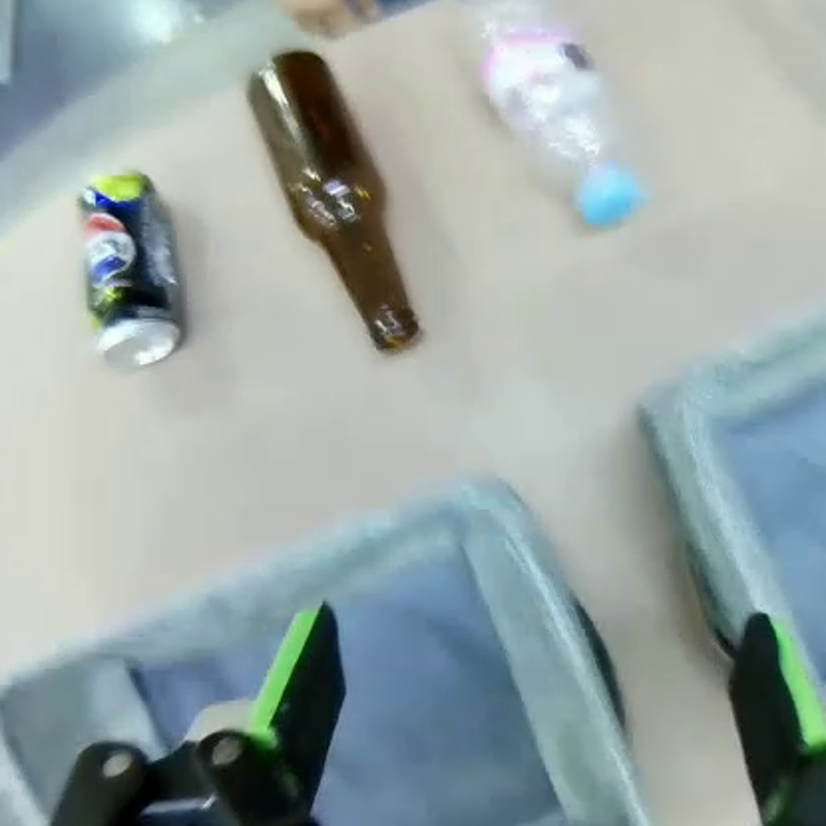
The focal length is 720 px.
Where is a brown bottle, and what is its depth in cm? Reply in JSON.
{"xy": [333, 186], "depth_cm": 35.7}
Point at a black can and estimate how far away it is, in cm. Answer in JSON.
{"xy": [134, 277], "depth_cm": 37.2}
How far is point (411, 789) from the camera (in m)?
0.368
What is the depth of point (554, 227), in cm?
38.9
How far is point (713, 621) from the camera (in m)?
0.348
